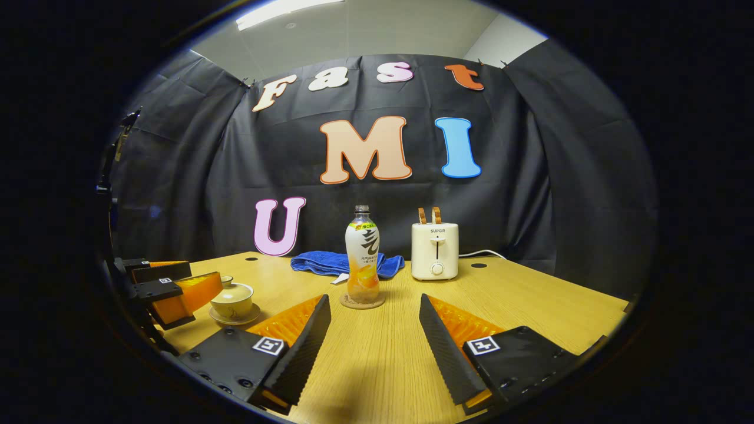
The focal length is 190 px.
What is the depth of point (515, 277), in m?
0.39
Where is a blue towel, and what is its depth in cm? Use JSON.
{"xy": [323, 262], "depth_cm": 57.1}
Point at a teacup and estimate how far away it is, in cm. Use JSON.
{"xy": [231, 302], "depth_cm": 18.0}
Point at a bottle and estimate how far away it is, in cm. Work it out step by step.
Location: (362, 233)
Opposite edges: (347, 254), (377, 254)
Span in pixels = 377 - 347 = 30 px
Physical span ≈ 5.6 cm
Distance from the camera = focal length × physical span / span in pixels = 190 × 5.6 / 30 = 35.5 cm
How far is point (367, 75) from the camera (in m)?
0.73
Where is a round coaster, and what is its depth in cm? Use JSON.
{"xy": [346, 301], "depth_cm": 34.7}
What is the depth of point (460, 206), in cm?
66.9
